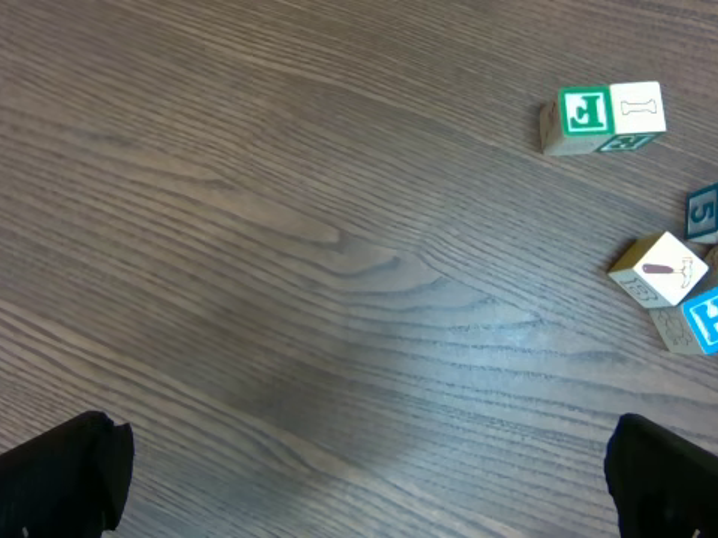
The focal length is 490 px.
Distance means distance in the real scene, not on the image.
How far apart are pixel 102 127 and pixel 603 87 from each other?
12.21 inches

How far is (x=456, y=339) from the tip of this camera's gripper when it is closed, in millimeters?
207

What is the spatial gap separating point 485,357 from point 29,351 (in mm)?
277

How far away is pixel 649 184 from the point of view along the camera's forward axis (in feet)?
1.005

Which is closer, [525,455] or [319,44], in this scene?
[525,455]

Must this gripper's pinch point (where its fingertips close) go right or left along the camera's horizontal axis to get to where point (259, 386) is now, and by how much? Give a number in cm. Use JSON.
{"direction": "left", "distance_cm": 5.7}

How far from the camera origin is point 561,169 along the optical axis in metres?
0.308

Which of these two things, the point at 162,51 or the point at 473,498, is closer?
the point at 473,498

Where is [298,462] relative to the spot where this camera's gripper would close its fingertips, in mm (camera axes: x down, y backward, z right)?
(79, -187, -33)

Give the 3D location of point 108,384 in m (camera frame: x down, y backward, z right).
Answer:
(0.070, -0.288, -0.151)

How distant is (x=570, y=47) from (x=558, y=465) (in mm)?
264

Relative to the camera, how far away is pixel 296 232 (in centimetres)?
30.1

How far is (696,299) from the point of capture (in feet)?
0.870

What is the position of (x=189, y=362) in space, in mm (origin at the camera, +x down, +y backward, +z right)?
(56, -290, -102)

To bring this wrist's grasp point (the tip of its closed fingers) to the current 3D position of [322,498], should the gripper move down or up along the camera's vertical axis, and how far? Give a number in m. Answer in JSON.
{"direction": "down", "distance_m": 0.099}

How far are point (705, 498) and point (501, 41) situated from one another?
0.313 meters

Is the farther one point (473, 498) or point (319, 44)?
point (319, 44)

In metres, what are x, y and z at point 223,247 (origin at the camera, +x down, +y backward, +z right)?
(-0.013, -0.300, -0.084)

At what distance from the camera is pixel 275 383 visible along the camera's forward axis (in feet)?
0.947

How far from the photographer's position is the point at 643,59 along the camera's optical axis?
1.043 ft

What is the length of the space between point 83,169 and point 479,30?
0.274 m

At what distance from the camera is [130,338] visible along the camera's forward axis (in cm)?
29.2

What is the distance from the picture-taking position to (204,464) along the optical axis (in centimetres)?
28.2

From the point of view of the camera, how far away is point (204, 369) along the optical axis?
290 mm

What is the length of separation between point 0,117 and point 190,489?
269 millimetres
